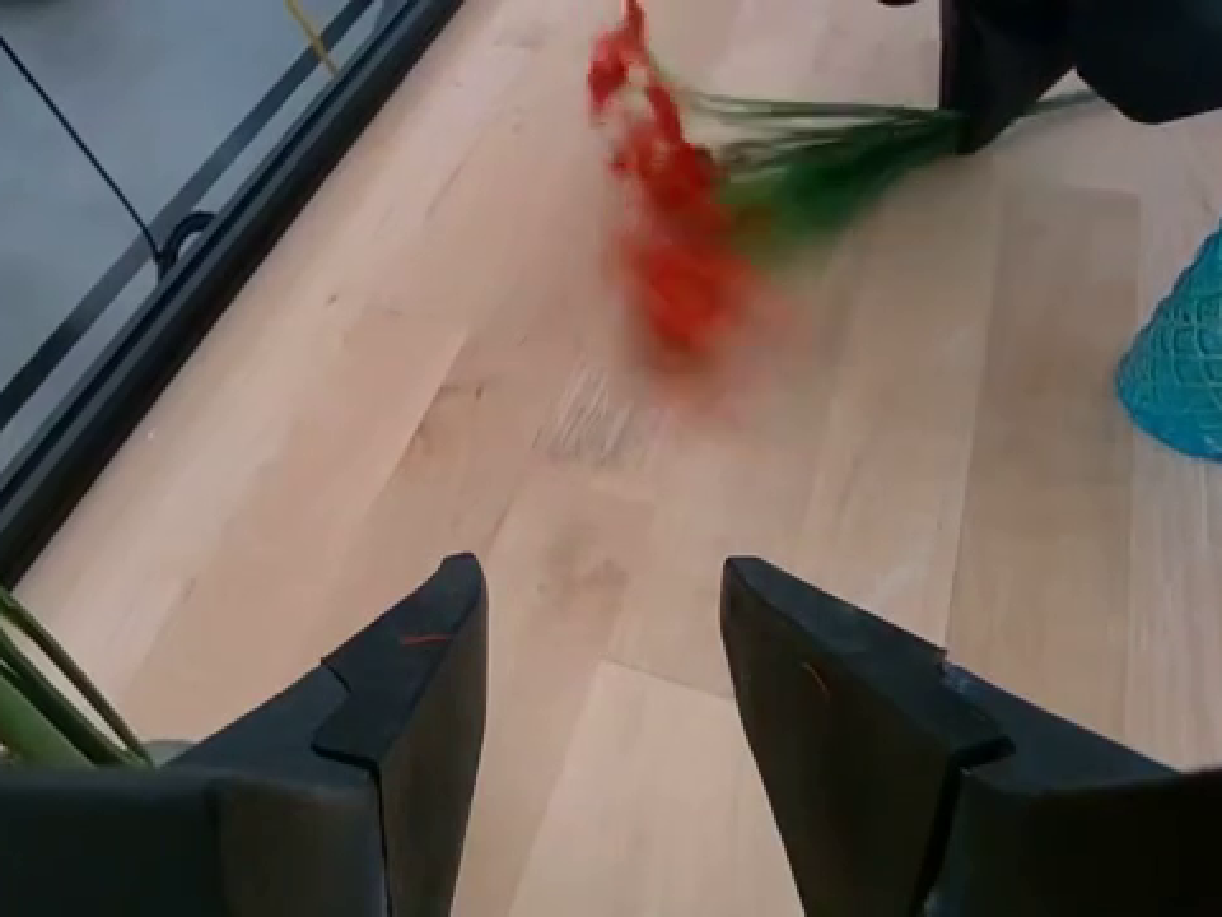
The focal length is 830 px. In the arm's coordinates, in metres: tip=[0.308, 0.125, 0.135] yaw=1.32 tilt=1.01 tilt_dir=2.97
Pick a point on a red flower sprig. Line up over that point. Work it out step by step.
Red flower sprig: pixel (688, 276)
Going straight down, the gripper lands at: (638, 856)
Offset right in the image ≈ 0.039 m
Offset up in the image ≈ 0.216 m
Image right, in the arm's axes = (cos(yaw), sin(yaw)) = (cos(1.32), sin(1.32)) = (0.248, 0.969)
Image up, in the arm's axes = (-sin(yaw), cos(yaw)) = (-0.969, 0.248)
Move = offset right × image right + offset up × image up = 0.039 × (0.248, 0.969) + 0.216 × (-0.969, 0.248) = (-0.200, 0.091) m
Target = tip + move = (0.308, 0.125) + (-0.200, 0.091) = (0.108, 0.216) m
Length of the move = √((-0.200)² + 0.091²) = 0.220 m
Lined up already (within 0.02 m)? 0.220 ≥ 0.02, so no
